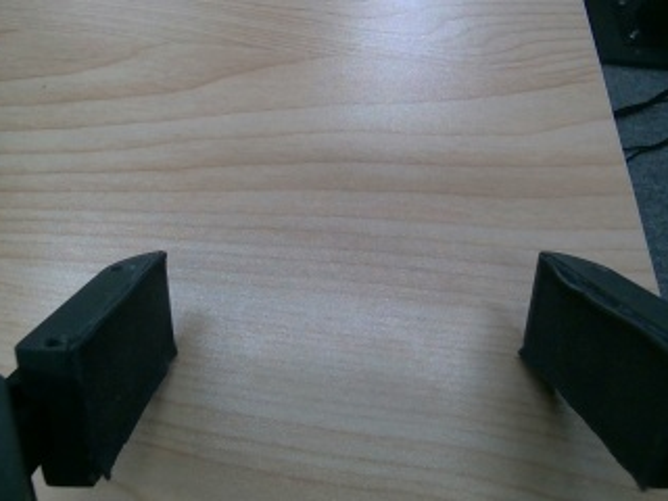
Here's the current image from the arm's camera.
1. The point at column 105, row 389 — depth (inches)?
Around 2.6 inches
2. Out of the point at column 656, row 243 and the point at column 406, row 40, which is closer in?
The point at column 406, row 40
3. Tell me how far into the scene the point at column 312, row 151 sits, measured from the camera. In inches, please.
Around 5.2 inches
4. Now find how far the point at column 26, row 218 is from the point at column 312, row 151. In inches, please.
Around 3.2 inches
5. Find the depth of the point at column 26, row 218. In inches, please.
Around 4.6 inches
